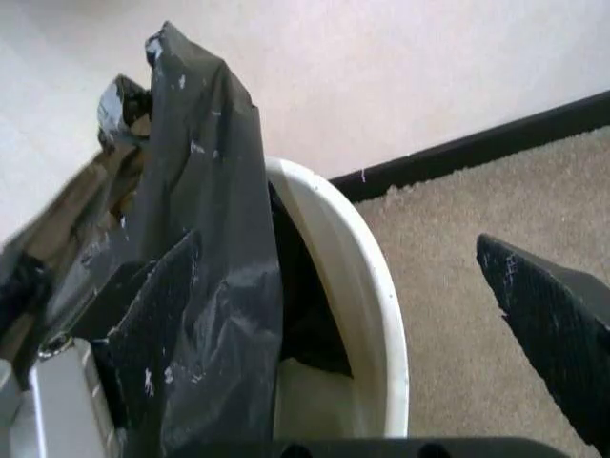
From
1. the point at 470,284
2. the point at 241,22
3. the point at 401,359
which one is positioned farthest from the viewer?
the point at 470,284

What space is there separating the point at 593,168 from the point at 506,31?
0.231 m

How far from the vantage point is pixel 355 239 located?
7.93 inches

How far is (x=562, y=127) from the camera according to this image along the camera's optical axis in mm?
487

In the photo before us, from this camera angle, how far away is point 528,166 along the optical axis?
495mm

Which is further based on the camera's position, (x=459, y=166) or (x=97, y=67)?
(x=459, y=166)

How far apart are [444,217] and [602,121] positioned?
0.271 m

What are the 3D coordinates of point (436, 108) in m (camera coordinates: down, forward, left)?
(-0.136, 0.455, -0.200)

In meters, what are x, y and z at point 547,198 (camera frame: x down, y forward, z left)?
(-0.036, 0.465, -0.375)

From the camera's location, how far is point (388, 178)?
52.4 centimetres

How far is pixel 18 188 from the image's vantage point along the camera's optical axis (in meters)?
0.470

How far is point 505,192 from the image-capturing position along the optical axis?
0.487m

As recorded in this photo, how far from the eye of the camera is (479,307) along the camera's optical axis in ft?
1.397

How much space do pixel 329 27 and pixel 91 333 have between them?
37.1 centimetres

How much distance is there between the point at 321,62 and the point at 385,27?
0.083 meters

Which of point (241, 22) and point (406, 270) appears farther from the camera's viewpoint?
point (406, 270)

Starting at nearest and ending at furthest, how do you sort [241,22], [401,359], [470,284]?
[401,359], [241,22], [470,284]

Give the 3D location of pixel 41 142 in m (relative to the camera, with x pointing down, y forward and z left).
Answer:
(-0.092, 0.425, 0.361)

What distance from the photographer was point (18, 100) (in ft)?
1.266

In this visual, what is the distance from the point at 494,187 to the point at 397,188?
0.492 feet

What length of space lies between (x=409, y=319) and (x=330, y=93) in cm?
26.4

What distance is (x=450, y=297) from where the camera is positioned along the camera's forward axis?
1.455ft

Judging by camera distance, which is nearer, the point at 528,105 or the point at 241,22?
the point at 241,22
